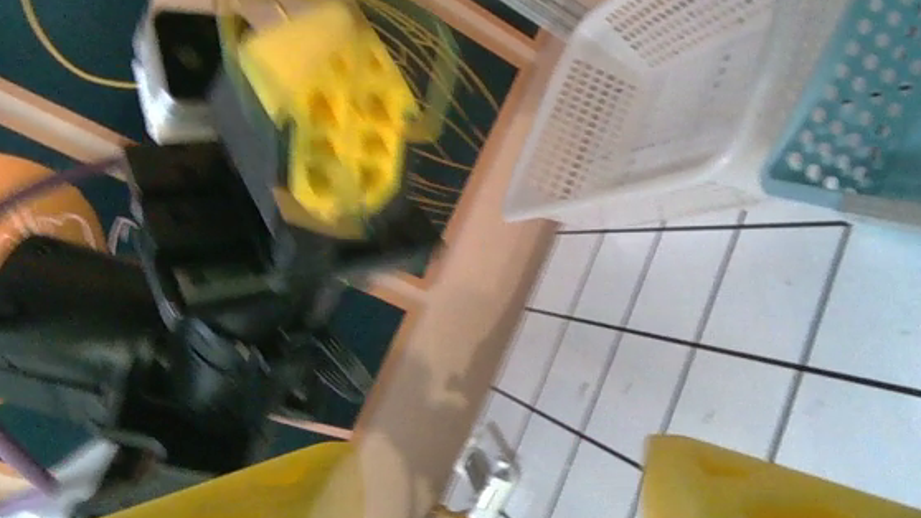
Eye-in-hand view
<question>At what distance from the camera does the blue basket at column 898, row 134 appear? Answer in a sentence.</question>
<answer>I'd say 40.0 cm.</answer>
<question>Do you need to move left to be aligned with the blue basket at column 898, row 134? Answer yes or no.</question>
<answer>no</answer>
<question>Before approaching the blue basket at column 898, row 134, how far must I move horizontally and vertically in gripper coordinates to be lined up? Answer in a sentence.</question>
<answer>You'd move 25.3 cm right and 5.1 cm down.</answer>
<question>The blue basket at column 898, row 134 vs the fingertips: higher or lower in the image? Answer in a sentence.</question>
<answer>The blue basket at column 898, row 134 is higher in the image.</answer>
